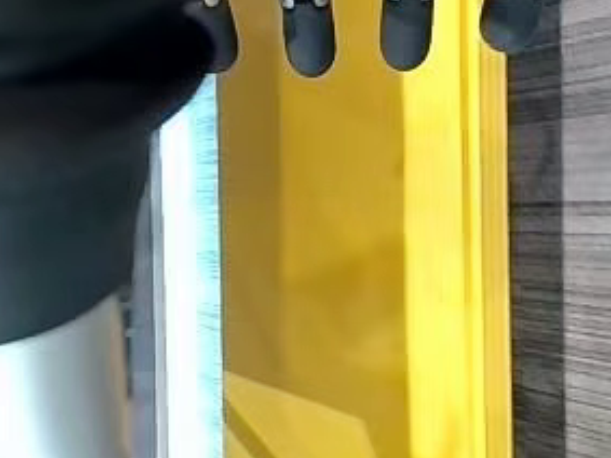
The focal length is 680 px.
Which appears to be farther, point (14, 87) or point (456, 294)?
point (456, 294)

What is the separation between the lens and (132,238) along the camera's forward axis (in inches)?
3.30

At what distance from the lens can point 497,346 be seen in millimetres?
602

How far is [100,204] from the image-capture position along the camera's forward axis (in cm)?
7.2

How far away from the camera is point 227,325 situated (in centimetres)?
90.5

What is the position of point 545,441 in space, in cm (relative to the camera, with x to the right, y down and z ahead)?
(27.6, 24.3, 78.6)

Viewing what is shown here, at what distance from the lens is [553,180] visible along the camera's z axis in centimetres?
73.8

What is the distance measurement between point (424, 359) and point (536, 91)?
1.091ft

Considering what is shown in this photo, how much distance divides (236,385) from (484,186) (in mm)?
465

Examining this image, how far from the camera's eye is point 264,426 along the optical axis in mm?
857

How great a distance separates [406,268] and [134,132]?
58.6 cm

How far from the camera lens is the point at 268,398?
33.18 inches

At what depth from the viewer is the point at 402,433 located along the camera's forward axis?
66.7cm

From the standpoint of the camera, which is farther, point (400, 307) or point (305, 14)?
point (400, 307)

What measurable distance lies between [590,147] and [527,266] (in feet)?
0.52

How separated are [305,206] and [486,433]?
11.77 inches

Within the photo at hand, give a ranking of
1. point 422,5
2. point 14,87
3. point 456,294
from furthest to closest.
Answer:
point 456,294, point 422,5, point 14,87

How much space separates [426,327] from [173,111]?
22.82 inches

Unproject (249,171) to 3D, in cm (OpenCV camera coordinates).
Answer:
(-6.7, -7.1, 83.8)

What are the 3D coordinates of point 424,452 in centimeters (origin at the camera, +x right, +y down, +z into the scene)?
(11.2, 20.5, 64.6)

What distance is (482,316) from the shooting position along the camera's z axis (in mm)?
588

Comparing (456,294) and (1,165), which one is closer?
(1,165)

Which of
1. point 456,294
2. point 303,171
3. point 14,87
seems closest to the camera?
point 14,87
